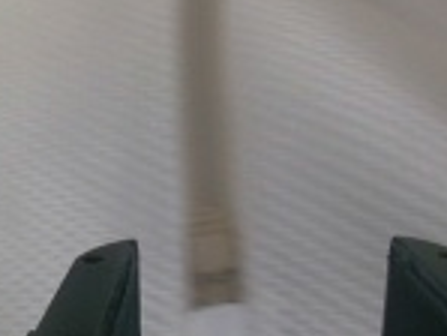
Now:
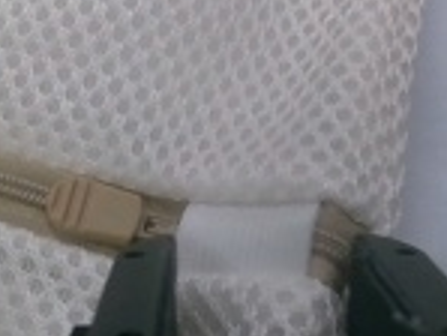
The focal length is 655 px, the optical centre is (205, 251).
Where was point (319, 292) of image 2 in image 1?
moved
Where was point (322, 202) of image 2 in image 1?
out of view
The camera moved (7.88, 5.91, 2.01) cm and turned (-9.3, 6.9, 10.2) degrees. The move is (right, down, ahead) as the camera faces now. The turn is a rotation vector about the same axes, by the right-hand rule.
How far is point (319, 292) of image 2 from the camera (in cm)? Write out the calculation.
Match in image 1: it moved, so can't triangulate
Depth by eye ≈ 9.6 cm
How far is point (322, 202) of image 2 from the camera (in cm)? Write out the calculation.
Match in image 1: out of view, so can't triangulate
Depth by eye ≈ 10.7 cm
